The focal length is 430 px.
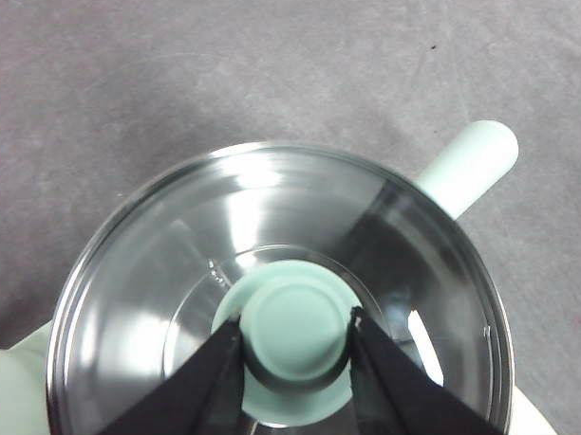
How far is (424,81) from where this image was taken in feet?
1.255

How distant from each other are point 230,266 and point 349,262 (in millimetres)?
51

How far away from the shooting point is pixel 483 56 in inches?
15.66

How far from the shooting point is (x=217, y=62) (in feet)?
1.223

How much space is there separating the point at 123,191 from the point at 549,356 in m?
0.329

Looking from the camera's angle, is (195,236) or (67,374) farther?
(195,236)

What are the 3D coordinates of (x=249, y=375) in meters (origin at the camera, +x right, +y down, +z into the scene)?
(-0.011, 0.042, 0.114)

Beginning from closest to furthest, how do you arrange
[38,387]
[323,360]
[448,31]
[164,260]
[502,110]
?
[323,360]
[164,260]
[38,387]
[502,110]
[448,31]

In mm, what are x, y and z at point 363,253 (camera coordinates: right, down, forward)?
(31, 15, 182)

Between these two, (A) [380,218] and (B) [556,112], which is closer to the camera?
(A) [380,218]

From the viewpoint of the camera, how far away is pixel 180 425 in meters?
0.074

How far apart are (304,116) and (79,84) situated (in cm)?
18.4

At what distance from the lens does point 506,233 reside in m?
0.335

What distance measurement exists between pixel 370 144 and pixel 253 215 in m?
0.205

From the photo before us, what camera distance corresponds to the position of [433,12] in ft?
1.356

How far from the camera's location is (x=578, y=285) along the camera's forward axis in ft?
1.061

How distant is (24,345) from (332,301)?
0.182m

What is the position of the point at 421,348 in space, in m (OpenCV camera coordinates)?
(0.051, 0.051, 0.167)

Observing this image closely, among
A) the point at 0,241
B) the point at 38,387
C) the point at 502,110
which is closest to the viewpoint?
the point at 38,387

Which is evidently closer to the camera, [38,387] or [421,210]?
[421,210]

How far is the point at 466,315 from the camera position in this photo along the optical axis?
16.1cm

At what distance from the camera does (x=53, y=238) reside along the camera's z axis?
307mm

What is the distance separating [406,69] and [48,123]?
0.986 ft
